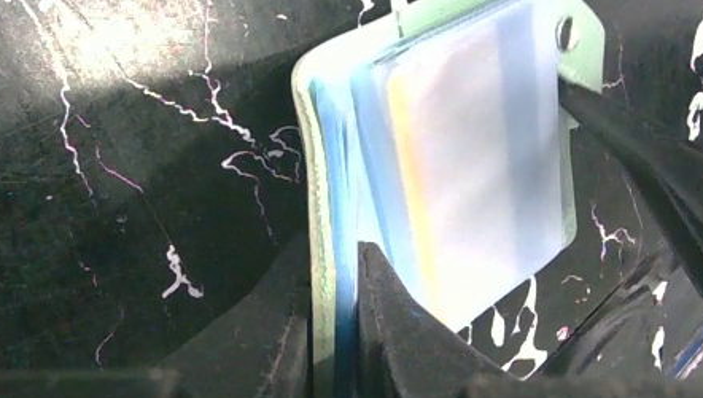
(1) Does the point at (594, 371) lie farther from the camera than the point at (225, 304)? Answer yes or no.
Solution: yes
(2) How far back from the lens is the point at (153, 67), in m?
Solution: 0.14
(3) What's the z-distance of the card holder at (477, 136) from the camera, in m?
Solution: 0.18
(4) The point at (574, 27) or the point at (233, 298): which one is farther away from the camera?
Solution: point at (574, 27)
